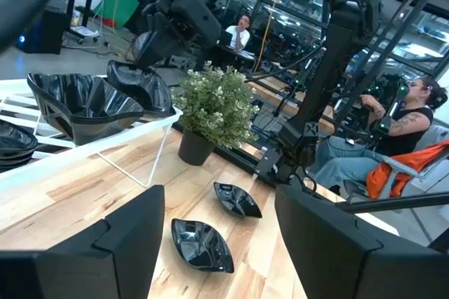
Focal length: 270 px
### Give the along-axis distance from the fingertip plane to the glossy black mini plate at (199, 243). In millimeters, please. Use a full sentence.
The along-axis distance from the fingertips to the glossy black mini plate at (199, 243) works out to 223 millimeters.

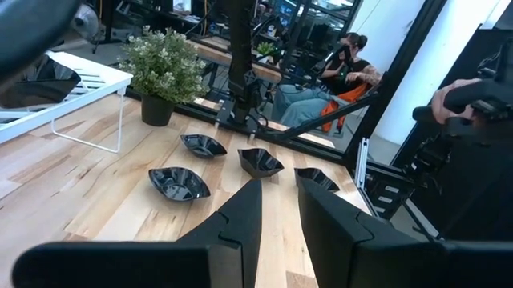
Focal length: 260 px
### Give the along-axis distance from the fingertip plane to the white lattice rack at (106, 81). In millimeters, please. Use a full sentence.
The along-axis distance from the fingertips to the white lattice rack at (106, 81) works out to 314 millimeters.

